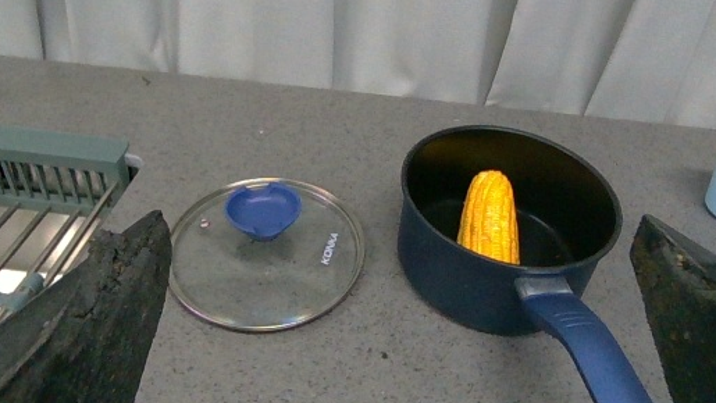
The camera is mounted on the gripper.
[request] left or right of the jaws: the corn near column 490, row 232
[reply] right
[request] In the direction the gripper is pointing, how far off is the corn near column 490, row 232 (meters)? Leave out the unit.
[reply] 0.247
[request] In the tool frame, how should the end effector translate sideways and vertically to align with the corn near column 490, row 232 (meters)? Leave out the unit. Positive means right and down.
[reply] 0.100, 0.211
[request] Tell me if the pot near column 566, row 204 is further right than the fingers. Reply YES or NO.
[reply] YES
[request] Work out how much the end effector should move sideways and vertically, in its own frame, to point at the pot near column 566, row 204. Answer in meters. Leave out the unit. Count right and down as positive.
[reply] 0.186, 0.235
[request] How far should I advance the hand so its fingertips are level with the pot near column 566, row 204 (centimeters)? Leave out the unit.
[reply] 31.3
